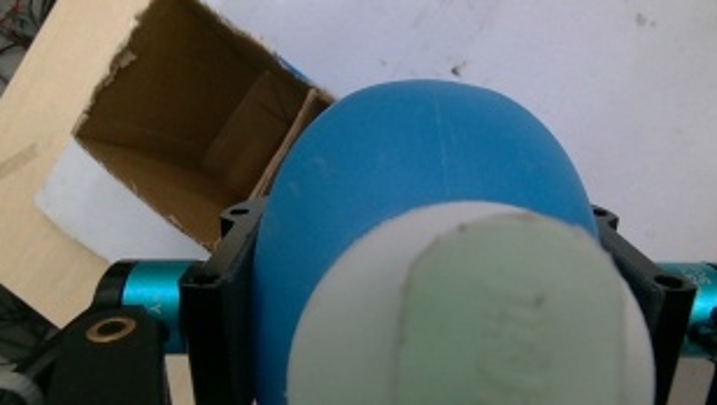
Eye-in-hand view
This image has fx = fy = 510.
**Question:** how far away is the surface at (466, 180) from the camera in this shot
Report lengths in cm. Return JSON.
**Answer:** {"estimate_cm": 7.9}

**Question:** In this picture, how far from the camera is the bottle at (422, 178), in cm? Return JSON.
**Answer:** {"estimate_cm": 7.9}

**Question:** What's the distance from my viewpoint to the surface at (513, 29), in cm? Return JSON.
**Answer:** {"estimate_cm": 39.5}

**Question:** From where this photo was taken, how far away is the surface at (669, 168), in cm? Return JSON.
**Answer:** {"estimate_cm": 38.0}

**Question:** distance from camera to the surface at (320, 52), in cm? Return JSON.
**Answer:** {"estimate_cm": 41.4}

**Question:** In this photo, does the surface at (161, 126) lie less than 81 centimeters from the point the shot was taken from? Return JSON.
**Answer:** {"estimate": true}

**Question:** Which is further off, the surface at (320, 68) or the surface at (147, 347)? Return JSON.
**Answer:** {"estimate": "surface at (320, 68)"}

